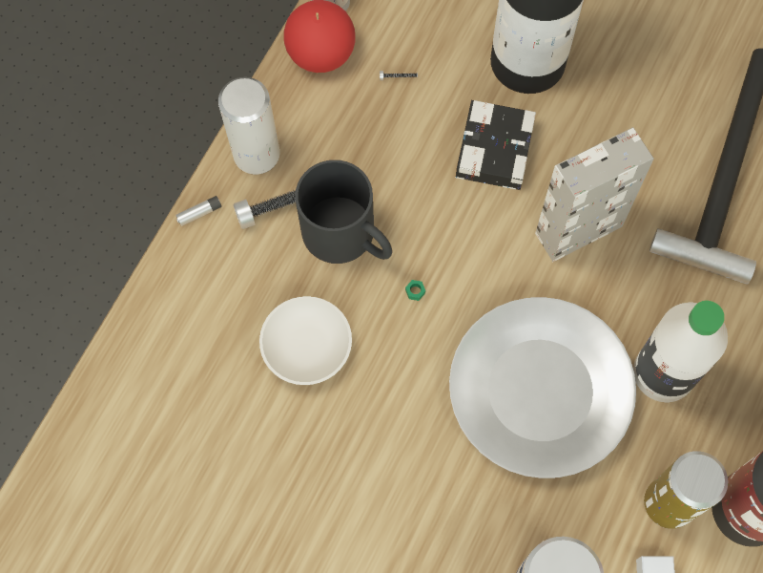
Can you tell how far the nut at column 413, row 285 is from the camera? 1.33 m.
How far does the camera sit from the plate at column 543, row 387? 1.29 m.
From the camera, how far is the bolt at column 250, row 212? 1.33 m.
